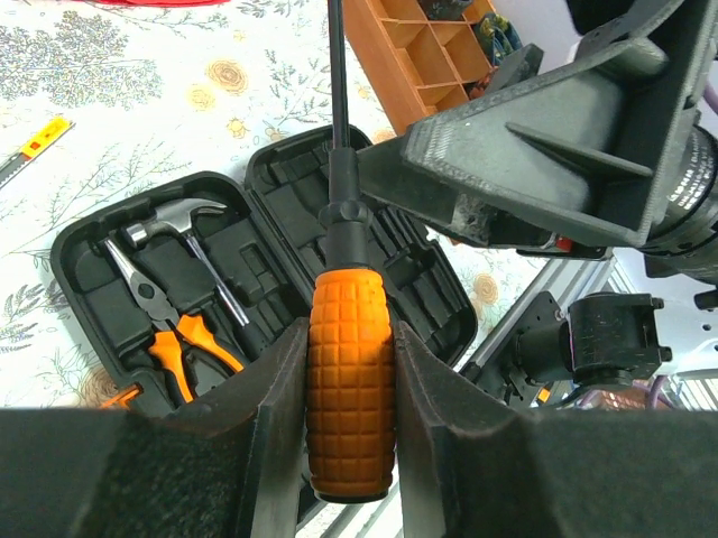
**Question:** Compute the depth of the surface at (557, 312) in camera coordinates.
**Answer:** 55.6 cm

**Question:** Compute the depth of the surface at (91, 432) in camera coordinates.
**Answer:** 3.3 cm

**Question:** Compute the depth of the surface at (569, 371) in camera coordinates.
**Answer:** 44.5 cm

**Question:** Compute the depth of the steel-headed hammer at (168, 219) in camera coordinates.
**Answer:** 31.2 cm

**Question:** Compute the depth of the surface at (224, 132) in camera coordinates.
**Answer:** 38.6 cm

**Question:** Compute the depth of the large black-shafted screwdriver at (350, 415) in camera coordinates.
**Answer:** 11.2 cm

